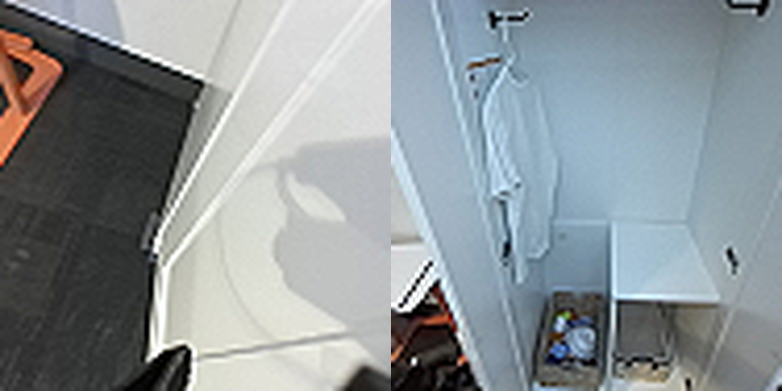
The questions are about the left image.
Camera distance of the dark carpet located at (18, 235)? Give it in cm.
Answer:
92.2 cm.
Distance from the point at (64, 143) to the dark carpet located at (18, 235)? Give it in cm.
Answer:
27.9 cm.
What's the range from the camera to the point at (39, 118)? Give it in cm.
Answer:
107.4 cm.
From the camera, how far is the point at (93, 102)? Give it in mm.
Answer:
1148 mm.
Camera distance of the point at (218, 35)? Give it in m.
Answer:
1.013 m.
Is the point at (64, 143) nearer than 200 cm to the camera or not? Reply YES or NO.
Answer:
YES.
